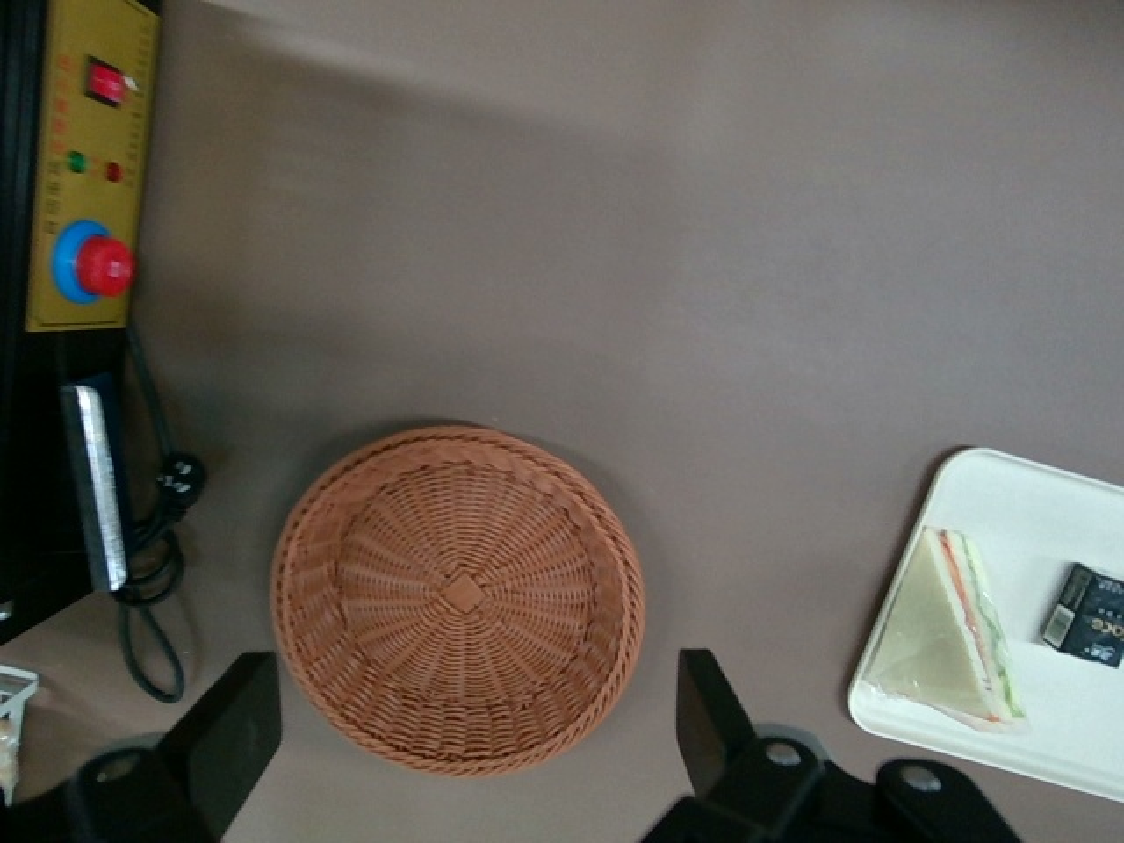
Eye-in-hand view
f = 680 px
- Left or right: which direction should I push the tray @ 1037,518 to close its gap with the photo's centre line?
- Left.
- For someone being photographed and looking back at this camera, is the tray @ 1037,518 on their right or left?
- Left.
